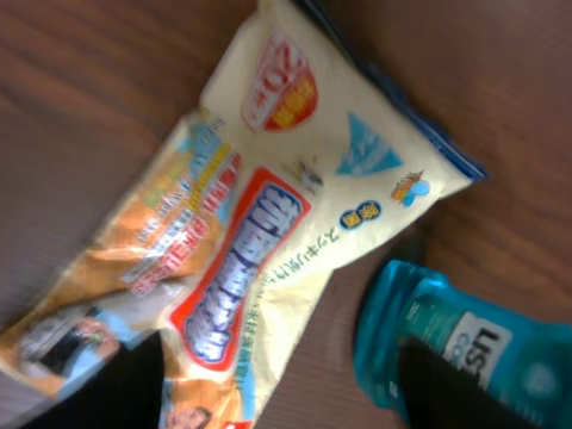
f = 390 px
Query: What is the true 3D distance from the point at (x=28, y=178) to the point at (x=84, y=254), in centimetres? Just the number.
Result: 4.6
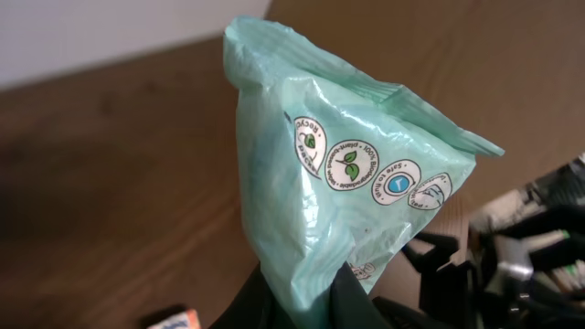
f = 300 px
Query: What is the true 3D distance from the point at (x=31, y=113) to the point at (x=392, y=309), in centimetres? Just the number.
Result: 49.3
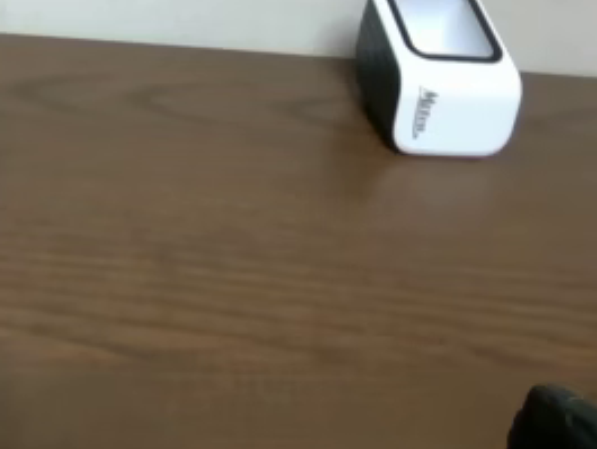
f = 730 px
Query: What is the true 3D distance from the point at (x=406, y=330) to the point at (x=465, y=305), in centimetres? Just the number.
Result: 4.4
